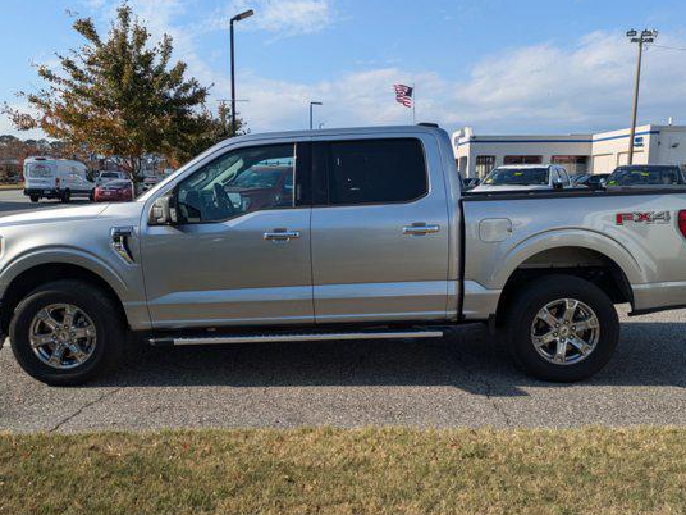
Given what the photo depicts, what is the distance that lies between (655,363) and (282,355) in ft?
11.2

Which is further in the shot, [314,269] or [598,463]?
[314,269]

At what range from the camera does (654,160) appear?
1796 inches

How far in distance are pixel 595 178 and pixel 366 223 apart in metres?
25.8

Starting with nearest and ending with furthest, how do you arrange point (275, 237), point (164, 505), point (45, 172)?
point (164, 505) → point (275, 237) → point (45, 172)

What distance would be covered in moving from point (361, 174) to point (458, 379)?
1889 mm

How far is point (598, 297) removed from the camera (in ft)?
15.3

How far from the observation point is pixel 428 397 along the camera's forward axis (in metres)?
4.46

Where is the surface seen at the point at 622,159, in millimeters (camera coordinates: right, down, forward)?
(23879, -8359, 49789)

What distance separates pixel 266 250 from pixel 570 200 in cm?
245

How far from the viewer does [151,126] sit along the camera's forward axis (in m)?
15.3

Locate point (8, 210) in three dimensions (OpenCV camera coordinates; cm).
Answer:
(-1380, -192, 2402)

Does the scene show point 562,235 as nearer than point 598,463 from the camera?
No

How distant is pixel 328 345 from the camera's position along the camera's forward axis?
5863 millimetres

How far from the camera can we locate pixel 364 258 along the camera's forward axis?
15.0ft

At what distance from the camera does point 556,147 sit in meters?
55.3

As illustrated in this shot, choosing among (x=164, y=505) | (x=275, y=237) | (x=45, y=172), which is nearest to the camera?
(x=164, y=505)

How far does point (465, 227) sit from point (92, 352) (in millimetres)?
3161

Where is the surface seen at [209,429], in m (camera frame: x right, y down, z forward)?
(-0.87, 1.12, 3.78)

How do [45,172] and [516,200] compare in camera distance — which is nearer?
[516,200]

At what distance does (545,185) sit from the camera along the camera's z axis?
14415mm

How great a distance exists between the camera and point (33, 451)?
11.3 feet

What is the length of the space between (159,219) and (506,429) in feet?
9.71
